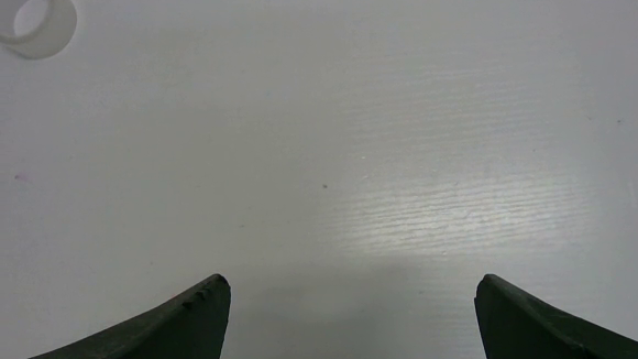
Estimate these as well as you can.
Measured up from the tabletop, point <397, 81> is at 0 cm.
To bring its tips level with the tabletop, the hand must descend 10 cm.
